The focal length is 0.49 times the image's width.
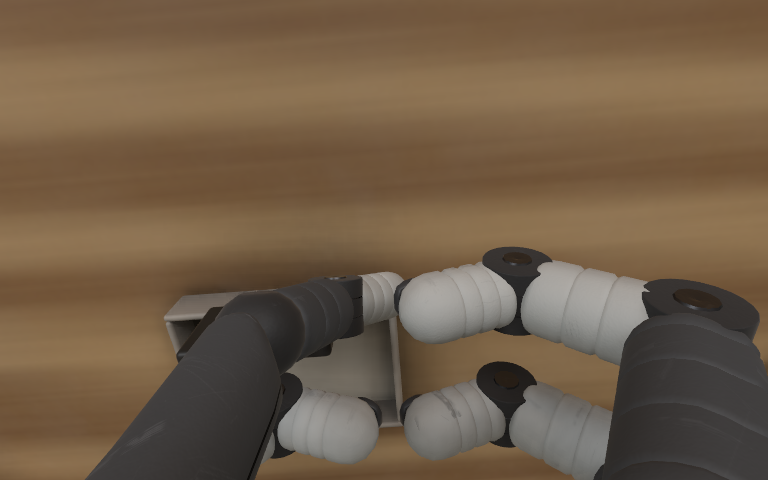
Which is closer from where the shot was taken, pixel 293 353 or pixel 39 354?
pixel 293 353

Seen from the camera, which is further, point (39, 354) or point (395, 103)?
point (39, 354)

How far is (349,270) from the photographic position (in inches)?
6.80

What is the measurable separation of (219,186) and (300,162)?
3.5cm

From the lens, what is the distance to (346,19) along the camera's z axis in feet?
0.444

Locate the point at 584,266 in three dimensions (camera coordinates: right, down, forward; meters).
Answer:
(0.089, 0.012, 0.173)

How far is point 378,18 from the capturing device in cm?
13.5

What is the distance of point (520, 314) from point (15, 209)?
0.199 metres

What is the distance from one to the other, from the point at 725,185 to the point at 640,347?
141 millimetres

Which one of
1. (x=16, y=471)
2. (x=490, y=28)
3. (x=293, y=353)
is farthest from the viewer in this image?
(x=16, y=471)

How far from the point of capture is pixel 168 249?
0.552 ft

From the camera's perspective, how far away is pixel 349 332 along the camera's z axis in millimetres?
109

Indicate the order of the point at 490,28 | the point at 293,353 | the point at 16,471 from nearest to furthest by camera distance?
the point at 293,353, the point at 490,28, the point at 16,471

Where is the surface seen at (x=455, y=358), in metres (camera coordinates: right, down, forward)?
(0.035, 0.058, 0.192)

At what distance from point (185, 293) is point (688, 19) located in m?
0.224

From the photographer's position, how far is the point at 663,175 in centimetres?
15.7

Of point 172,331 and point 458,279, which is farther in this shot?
point 172,331

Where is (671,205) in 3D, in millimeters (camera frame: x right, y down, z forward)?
(120, -14, 162)

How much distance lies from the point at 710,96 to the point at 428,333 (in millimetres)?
148

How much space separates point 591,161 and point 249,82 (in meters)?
0.135

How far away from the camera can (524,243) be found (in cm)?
16.8

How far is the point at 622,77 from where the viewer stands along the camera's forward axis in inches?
5.64

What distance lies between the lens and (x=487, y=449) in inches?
8.50
